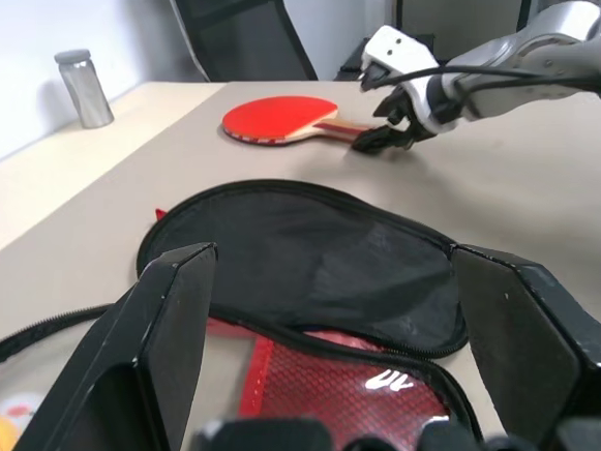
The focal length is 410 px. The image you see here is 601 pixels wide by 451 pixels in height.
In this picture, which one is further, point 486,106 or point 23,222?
point 23,222

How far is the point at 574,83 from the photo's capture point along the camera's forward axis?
10.92 inches

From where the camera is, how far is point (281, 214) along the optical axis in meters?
0.377

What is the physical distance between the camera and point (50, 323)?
26.2 cm

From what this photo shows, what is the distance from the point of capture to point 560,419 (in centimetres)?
6.3

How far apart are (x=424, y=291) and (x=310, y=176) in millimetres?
202

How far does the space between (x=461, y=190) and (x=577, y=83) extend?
5.36 inches

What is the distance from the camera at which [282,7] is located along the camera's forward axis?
3.253 ft

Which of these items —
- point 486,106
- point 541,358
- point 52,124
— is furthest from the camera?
point 52,124

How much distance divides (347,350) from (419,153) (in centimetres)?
29.1

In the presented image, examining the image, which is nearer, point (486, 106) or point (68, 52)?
point (486, 106)

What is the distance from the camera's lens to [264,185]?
0.415 meters

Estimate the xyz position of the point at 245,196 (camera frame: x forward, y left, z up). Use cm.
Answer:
(40.5, 5.4, 2.9)

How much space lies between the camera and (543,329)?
0.066 m

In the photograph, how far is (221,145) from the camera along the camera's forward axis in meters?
0.540

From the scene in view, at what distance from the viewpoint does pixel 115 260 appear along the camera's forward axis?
0.356m

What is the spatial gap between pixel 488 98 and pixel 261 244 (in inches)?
8.89

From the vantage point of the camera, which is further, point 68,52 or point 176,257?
point 68,52

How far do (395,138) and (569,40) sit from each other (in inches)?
7.40

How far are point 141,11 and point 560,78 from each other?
0.781 m

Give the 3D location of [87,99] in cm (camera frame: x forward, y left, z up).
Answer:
(62.5, 32.8, 19.4)

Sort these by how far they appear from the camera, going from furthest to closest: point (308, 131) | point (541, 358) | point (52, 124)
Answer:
point (52, 124) > point (308, 131) > point (541, 358)

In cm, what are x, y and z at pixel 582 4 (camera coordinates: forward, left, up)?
(28.2, -19.7, 15.4)
